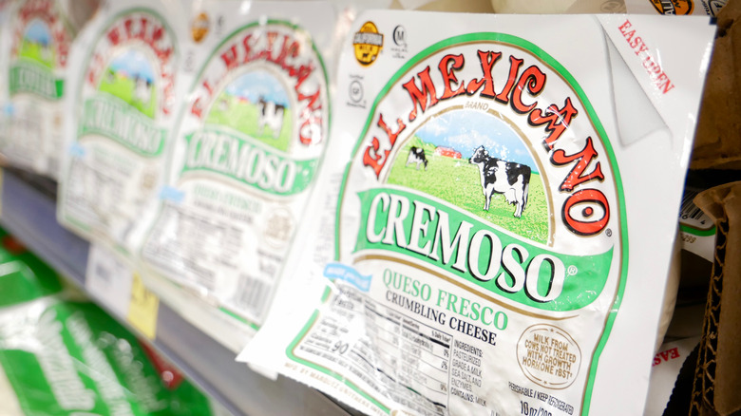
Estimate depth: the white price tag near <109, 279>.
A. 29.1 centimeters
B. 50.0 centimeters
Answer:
B. 50.0 centimeters
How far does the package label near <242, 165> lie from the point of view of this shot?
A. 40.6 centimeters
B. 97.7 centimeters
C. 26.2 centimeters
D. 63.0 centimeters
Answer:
A. 40.6 centimeters
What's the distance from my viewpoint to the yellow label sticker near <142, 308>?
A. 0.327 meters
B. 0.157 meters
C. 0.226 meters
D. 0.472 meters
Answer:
D. 0.472 meters
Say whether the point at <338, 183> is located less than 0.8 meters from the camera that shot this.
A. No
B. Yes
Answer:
B. Yes
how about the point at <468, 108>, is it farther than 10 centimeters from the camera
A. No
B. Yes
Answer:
B. Yes
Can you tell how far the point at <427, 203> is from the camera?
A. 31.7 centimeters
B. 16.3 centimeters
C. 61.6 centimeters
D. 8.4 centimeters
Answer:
A. 31.7 centimeters
